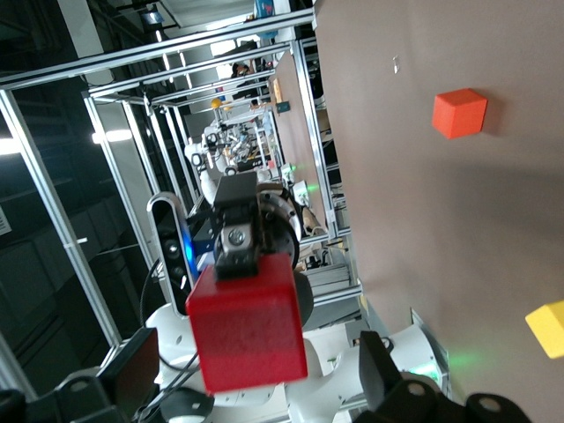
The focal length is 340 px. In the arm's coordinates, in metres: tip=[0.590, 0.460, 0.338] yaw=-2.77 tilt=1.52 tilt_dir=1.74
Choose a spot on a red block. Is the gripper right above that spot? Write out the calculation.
Red block: pixel (248, 331)
Going straight down, the gripper lands: right of the image
Offset right in the image ≈ -0.008 m
Offset up in the image ≈ 0.018 m
Image right, in the arm's axes = (cos(yaw), sin(yaw)) = (cos(-2.77), sin(-2.77)) = (-0.932, -0.363)
Image up, in the arm's axes = (-sin(yaw), cos(yaw)) = (0.363, -0.932)
Move = offset right × image right + offset up × image up = -0.008 × (-0.932, -0.363) + 0.018 × (0.363, -0.932) = (0.014, -0.014) m
Target = tip + move = (0.590, 0.460) + (0.014, -0.014) = (0.604, 0.446) m
Distance to move = √(0.014² + (-0.014)²) = 0.01980 m
Lined up (within 0.02 m)? 0.01980 < 0.02, so yes
